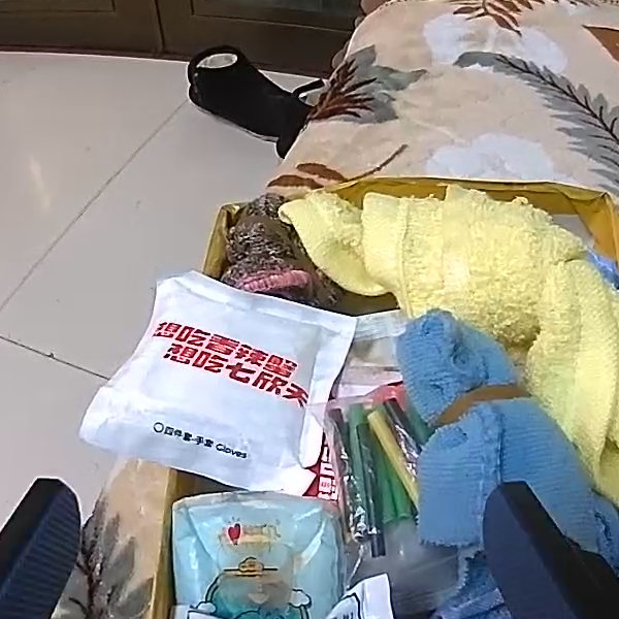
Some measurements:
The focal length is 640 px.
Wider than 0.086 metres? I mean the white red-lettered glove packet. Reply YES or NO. NO
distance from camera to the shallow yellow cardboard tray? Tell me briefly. Its depth is about 0.264 metres.
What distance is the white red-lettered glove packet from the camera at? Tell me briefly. Maybe 0.206 metres.
